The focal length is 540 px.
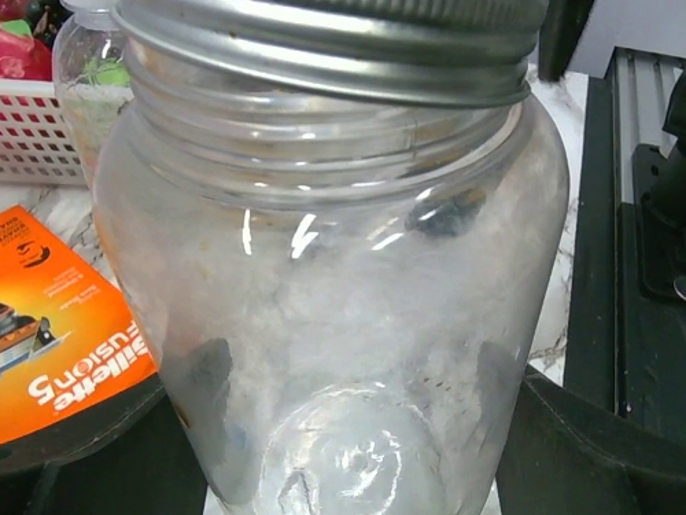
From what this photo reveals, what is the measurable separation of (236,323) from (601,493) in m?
0.052

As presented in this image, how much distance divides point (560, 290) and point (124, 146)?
0.354 m

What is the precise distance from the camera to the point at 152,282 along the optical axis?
0.217 ft

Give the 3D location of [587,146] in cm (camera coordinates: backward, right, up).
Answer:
(-50.9, 23.7, 10.7)

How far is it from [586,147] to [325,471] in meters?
0.506

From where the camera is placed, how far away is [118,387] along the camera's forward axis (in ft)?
0.929

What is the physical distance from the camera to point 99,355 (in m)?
0.299

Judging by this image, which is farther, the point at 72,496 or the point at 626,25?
the point at 626,25

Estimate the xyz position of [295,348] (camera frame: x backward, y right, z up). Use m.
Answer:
(-0.064, -0.006, -0.011)

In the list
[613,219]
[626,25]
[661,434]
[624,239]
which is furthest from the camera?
[626,25]

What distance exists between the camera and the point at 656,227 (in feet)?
1.326

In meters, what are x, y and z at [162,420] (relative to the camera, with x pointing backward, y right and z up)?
(-0.104, -0.035, -0.031)

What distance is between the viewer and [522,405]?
0.340ft

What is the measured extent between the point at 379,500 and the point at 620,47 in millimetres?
717

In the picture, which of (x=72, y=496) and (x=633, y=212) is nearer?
(x=72, y=496)

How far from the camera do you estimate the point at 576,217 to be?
42.9 centimetres

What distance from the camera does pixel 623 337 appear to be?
13.57 inches

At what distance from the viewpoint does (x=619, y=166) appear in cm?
48.6

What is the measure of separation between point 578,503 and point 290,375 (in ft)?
0.153

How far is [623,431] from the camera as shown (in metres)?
0.081

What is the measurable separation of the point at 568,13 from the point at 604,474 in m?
0.116

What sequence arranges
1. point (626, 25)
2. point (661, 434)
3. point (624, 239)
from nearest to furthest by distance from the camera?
1. point (661, 434)
2. point (624, 239)
3. point (626, 25)

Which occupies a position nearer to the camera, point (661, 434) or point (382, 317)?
point (382, 317)
